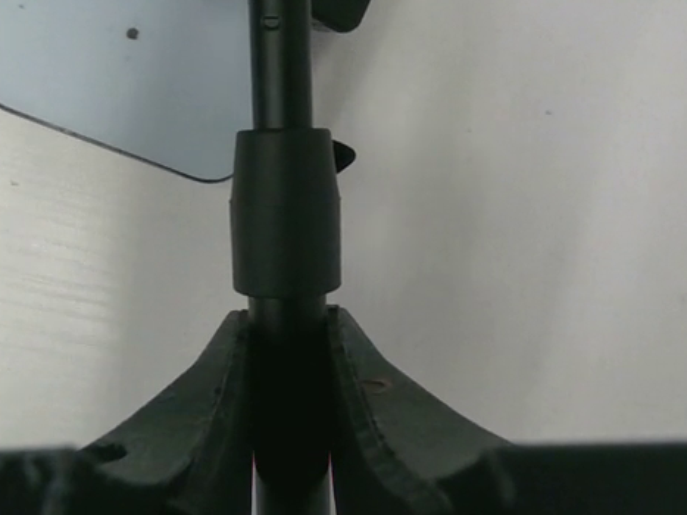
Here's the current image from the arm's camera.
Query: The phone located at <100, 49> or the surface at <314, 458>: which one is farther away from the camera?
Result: phone located at <100, 49>
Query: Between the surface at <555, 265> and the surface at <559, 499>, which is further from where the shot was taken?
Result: surface at <555, 265>
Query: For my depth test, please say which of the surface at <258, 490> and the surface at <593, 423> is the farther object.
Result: surface at <593, 423>
